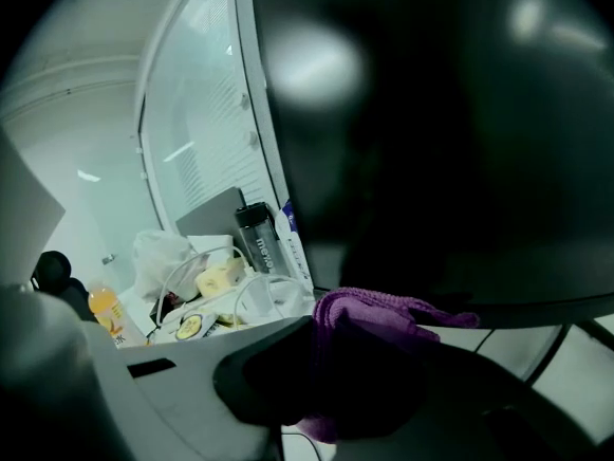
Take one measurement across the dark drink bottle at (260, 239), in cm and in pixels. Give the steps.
True size ~ 15.0 cm
Endpoints: (249, 205), (271, 273)
Size in pixels = sqrt((271 - 249)**2 + (273 - 205)**2) = 71 px
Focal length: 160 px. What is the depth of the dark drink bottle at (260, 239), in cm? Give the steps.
Distance = focal length * true size / size in pixels = 160 * 15.0 / 71 = 33.8 cm
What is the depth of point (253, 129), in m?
0.278
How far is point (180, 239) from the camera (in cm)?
38.8
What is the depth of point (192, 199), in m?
0.540
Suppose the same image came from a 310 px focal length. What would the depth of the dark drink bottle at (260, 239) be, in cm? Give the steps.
Distance = focal length * true size / size in pixels = 310 * 15.0 / 71 = 65.5 cm
